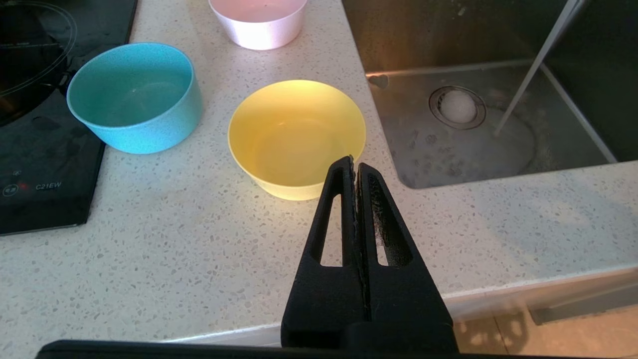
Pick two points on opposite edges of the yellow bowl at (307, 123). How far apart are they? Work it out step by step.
Physical size ≈ 12.0 cm
Edge pixels: (251, 177), (341, 91)
Size in the image = √((341 − 251)² + (177 − 91)²) = 124 px
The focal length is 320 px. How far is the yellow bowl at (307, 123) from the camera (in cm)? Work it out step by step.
Depth = focal length × physical size / size in the image = 320 × 12.0 / 124 = 31.0 cm
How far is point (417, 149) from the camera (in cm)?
57.6
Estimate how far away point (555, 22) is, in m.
0.654
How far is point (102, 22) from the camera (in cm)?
42.5
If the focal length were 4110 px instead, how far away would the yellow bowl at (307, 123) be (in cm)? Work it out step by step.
Depth = focal length × physical size / size in the image = 4110 × 12.0 / 124 = 397.7 cm
